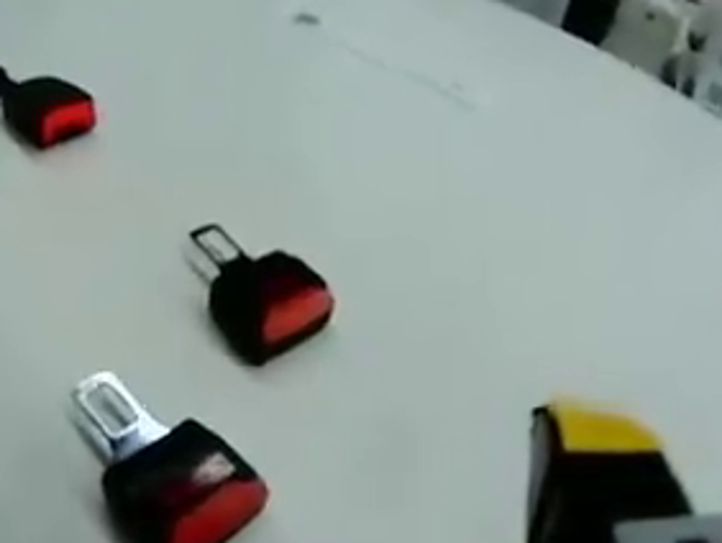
the surface at (x=42, y=93) vs the surface at (x=221, y=528) nearer camera - the surface at (x=221, y=528)
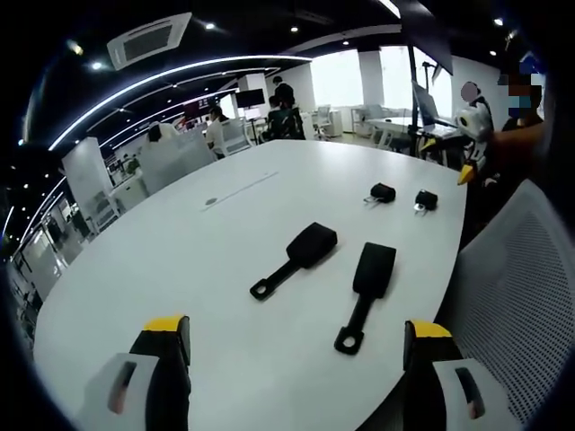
the surface at (x=313, y=101) vs the surface at (x=356, y=71) nearer camera - the surface at (x=356, y=71)
